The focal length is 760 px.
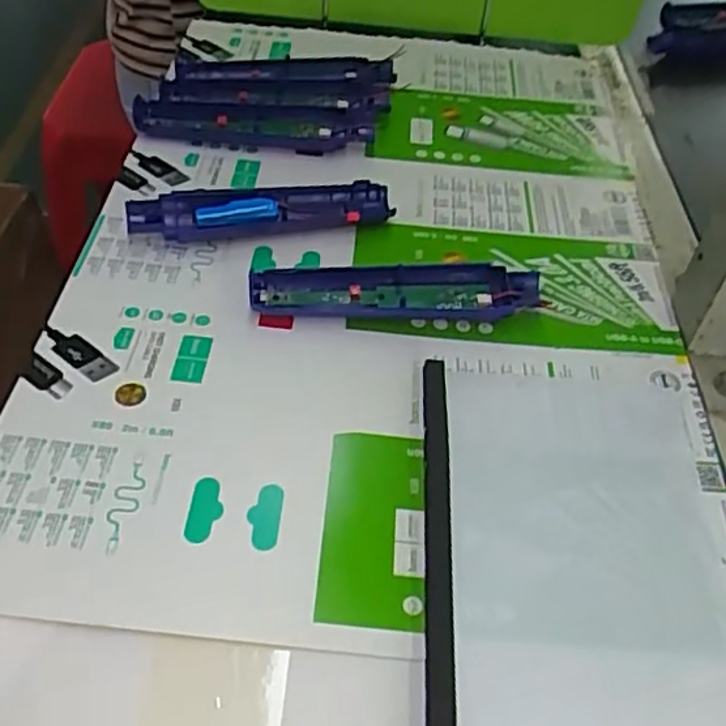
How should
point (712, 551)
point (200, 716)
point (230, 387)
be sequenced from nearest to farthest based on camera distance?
point (200, 716), point (712, 551), point (230, 387)

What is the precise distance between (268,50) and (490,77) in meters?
0.20

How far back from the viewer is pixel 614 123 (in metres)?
0.65

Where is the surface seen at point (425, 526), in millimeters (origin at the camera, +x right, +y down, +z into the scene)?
(30, 78, 363)

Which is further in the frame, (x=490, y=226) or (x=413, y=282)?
(x=490, y=226)

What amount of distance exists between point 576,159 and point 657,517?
1.078 ft

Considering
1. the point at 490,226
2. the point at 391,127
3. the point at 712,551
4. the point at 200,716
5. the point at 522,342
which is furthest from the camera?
the point at 391,127

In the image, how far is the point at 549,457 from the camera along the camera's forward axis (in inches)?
15.62

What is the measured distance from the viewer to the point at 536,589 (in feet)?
1.13

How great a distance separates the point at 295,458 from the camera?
0.38 meters

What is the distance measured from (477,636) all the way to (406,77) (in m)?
0.47

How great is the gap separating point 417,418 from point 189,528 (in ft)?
0.43

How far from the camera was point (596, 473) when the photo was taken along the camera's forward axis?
0.39 meters

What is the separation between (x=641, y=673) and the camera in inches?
12.61

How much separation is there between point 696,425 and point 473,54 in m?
0.44

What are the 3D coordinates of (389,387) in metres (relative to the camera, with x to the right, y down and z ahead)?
(0.015, 0.013, 0.412)

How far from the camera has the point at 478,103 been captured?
0.65 m

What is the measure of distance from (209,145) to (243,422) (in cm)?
25.4

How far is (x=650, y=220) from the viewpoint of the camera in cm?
55.6

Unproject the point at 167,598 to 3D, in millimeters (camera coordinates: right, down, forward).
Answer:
(-83, 101, 324)

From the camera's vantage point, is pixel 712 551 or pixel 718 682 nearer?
pixel 718 682

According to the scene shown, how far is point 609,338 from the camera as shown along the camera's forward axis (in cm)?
46.3

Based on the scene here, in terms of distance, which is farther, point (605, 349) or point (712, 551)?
point (605, 349)
